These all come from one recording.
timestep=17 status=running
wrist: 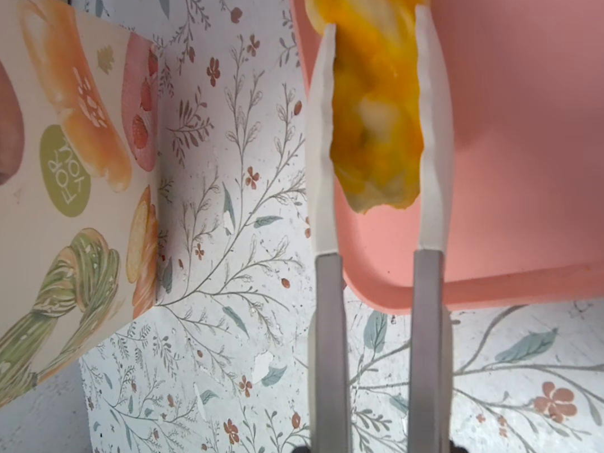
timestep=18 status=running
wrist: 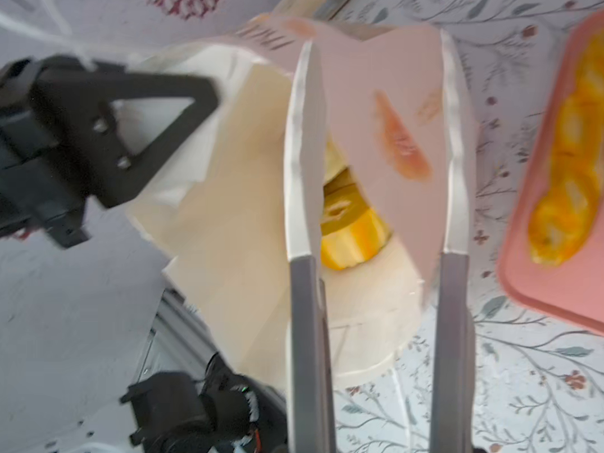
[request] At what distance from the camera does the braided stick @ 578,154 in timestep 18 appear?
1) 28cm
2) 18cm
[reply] 1)
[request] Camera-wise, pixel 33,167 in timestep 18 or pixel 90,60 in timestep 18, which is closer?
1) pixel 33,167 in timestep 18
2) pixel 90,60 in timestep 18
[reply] 1)
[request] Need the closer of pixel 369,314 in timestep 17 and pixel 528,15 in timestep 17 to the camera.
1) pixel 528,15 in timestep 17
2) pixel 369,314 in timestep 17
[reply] 1)
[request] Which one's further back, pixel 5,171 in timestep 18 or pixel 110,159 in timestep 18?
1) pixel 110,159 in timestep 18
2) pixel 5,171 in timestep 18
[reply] 1)
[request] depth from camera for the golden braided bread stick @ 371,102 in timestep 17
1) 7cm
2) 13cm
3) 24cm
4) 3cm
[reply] 2)
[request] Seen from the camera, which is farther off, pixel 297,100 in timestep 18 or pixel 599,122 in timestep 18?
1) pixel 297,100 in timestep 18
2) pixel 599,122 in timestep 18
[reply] 2)
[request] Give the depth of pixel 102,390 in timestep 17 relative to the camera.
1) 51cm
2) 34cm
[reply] 1)
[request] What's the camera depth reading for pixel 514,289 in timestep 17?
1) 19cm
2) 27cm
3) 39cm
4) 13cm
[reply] 4)
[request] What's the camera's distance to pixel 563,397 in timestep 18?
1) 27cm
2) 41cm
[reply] 1)
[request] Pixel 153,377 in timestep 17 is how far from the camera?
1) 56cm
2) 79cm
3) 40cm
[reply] 3)
